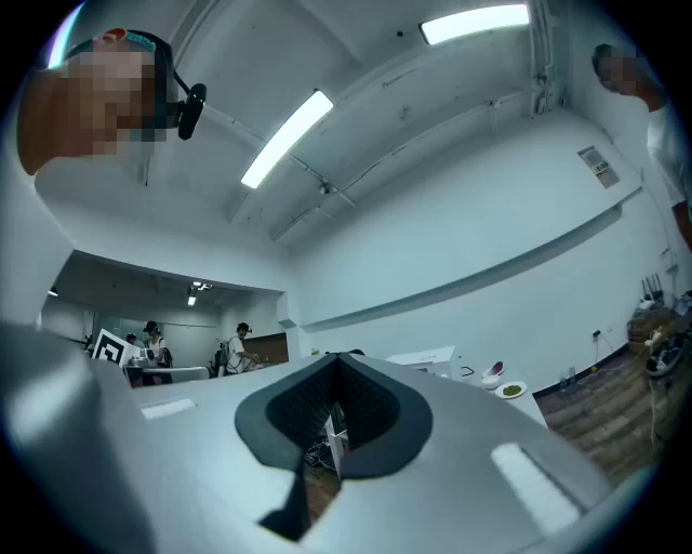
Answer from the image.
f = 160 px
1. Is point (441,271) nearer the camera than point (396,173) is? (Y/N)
Y.
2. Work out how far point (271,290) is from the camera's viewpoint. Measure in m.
2.77m.
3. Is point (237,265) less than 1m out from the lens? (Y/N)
N.
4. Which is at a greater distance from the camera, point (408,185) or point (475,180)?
Point (408,185).
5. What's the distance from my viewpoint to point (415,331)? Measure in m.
1.73m.
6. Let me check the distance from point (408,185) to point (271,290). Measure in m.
2.73m.
